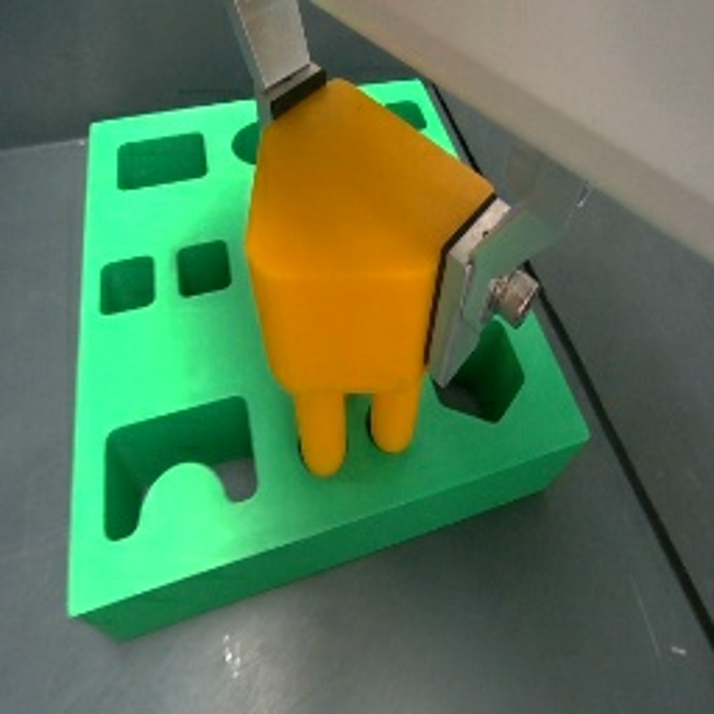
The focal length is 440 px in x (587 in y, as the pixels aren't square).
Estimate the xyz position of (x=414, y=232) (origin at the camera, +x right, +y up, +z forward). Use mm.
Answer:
(18, 26, 121)

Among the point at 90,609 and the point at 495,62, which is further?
the point at 90,609

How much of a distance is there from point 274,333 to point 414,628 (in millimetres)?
142

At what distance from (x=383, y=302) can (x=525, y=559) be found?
0.164 metres

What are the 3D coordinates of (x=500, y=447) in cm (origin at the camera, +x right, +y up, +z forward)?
(7.0, -3.1, 20.0)

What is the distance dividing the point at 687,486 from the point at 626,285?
0.093 metres

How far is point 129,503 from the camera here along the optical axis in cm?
20.5

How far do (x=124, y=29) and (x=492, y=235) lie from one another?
1.069 ft

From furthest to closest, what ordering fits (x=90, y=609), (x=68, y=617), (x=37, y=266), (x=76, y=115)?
(x=76, y=115)
(x=37, y=266)
(x=68, y=617)
(x=90, y=609)

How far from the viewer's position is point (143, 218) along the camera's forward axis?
245 mm

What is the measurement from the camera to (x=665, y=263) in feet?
0.833

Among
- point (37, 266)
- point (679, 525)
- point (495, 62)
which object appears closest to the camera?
point (495, 62)

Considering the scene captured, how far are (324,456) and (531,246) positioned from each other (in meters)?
0.105

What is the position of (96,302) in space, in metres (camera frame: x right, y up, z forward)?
(-0.128, 0.021, 0.218)

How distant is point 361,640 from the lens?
0.208 metres

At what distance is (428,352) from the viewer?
14.2cm

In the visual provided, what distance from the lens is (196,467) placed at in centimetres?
18.6

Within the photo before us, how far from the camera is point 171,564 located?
0.169 metres

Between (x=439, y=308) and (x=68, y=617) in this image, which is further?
(x=68, y=617)

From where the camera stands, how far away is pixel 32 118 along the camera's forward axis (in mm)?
327

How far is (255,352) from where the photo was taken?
21.2 cm

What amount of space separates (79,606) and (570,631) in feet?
0.725

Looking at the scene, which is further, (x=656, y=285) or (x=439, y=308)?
(x=656, y=285)
